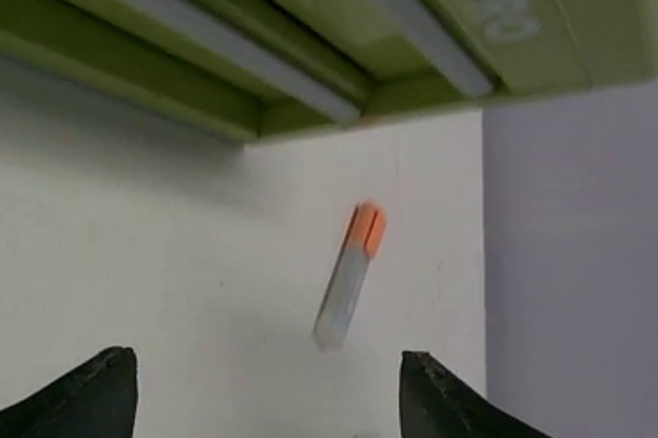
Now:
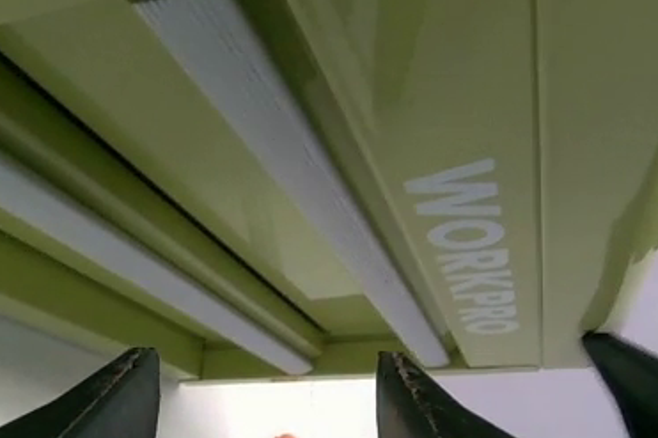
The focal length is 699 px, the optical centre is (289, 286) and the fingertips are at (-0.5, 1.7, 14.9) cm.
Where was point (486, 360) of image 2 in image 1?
[530, 82]
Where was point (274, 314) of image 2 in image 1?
[318, 60]
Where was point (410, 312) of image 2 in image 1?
[437, 35]
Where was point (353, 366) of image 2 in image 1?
[400, 107]
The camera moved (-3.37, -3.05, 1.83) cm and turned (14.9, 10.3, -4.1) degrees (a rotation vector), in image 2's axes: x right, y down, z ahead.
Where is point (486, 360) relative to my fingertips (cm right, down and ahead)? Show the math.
In image 1: (530, 82)
Lens distortion: small
Corrected for the turn = (530, 82) rotated by (-14.9, -10.3, 4.1) degrees = (396, 286)
Disparity in x = 396 - 486 = -90 px
Pixels from centre = 396 - 289 = 107 px
Depth = (focal length * move right - pixels from centre * move ahead) / disparity = (699 * (-3.37) - 107 * 1.83) / (-90) = (-2355.63 - 195.81) / (-90) = -2551.44 / (-90) = 28.3 cm
Right of the camera = (x - centre x) * depth / focal length = (486 - 289) * 28.3 / 699 = 8.0 cm
Down from the camera = (y - centre y) * depth / focal length = (360 - 286) * 28.3 / 699 = 3.0 cm
From the fingertips = (right, down, depth) - fingertips = (8.0, 3.0, 28.3) - (-0.5, 1.7, 14.9) = (8.5, 1.3, 13.4) cm
Between the fingers? no
